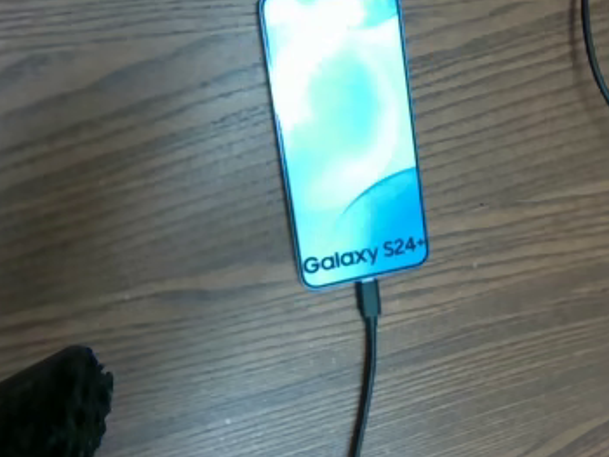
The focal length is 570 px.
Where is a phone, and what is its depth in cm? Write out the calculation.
Pixel: (333, 32)
Edge pixels: (279, 142), (413, 124)
Apparent span = √((413 − 279)² + (142 − 124)²) = 135 px
Actual span ≈ 7.5 cm
Distance = focal length × actual span ÷ apparent span = 570 × 7.5 ÷ 135 = 31.7 cm
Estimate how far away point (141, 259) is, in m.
0.28
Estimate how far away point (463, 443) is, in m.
0.36
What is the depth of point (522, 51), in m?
0.34
